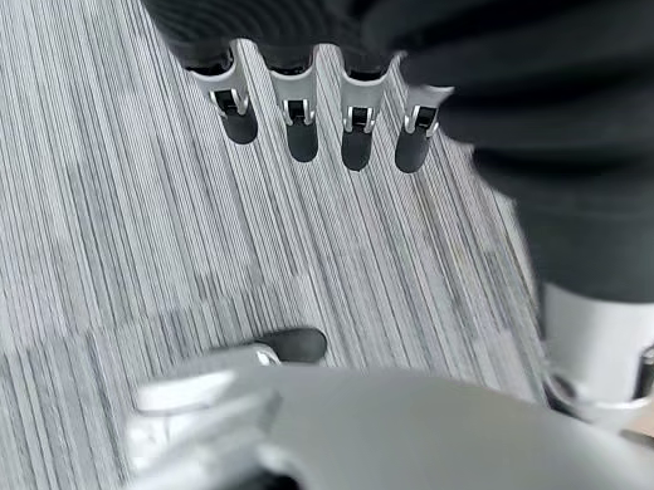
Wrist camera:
Please determine how far apart point <533, 485> and point <387, 225> are. I need it in cm.
61.3

Estimate how far from the lens point <146, 245> is. I need it in cm.
59.9

Does the camera see point <214, 151> at a greater distance than point <533, 485>? Write 1 for yes and 0 for no.
1

point <387, 225> or point <640, 466> nearer to camera
point <640, 466>

Work out how far point <55, 250> is from the camera's viewpoint. I need it in cm.
57.4

